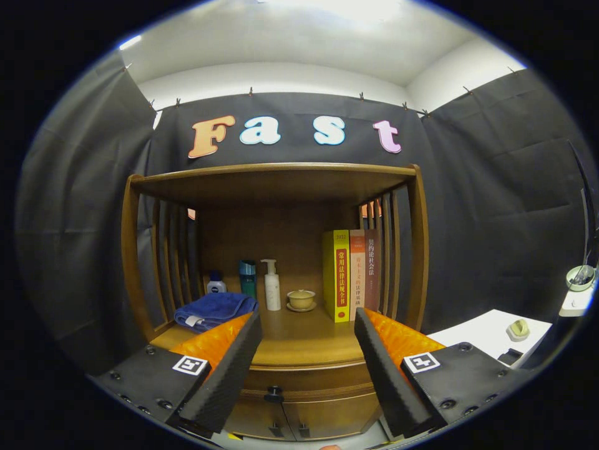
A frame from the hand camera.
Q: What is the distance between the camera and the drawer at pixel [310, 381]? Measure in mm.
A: Close to 274 mm.
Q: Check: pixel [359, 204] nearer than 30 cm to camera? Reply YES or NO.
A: NO
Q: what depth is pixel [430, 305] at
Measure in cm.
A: 76.8 cm or so.
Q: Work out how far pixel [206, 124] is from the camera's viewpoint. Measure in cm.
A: It's 81.5 cm away.
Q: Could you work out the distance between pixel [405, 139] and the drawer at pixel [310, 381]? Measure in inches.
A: ~45.4 in
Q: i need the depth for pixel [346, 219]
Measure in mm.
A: Around 690 mm.
